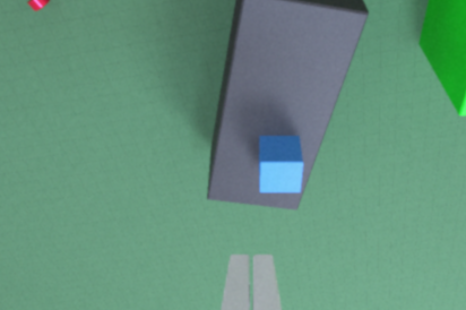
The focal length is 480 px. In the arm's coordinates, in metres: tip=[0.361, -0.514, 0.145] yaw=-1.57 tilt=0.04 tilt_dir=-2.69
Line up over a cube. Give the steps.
Cube: at (279, 163)
Where the gripper would land: (248, 81)
Offset right in the image ≈ 0.014 m
Offset up in the image ≈ -0.031 m
Image right, in the arm's axes = (cos(yaw), sin(yaw)) = (cos(-1.57), sin(-1.57)) = (0.001, -1.000)
Image up, in the arm's axes = (-sin(yaw), cos(yaw)) = (1.000, 0.001)
Move = offset right · image right + offset up · image up = 0.014 · (0.001, -1.000) + (-0.031) · (1.000, 0.001) = (-0.031, -0.014) m
Goal = tip + move = (0.361, -0.514) + (-0.031, -0.014) = (0.330, -0.528) m
Length of the move = √((-0.031)² + (-0.014)²) = 0.034 m
Already lined up (within 0.02 m)? 0.034 ≥ 0.02, so no
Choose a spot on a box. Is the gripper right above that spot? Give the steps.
Box: at (282, 70)
Where the gripper would land: (248, 81)
Offset right in the image ≈ 0.014 m
Offset up in the image ≈ 0.005 m
Image right, in the arm's axes = (cos(yaw), sin(yaw)) = (cos(-1.57), sin(-1.57)) = (0.001, -1.000)
Image up, in the arm's axes = (-sin(yaw), cos(yaw)) = (1.000, 0.001)
Move = offset right · image right + offset up · image up = 0.014 · (0.001, -1.000) + 0.005 · (1.000, 0.001) = (0.005, -0.014) m
Goal = tip + move = (0.361, -0.514) + (0.005, -0.014) = (0.366, -0.528) m
Length of the move = √(0.005² + (-0.014)²) = 0.015 m
Lined up (within 0.02 m)? 0.015 < 0.02, so yes
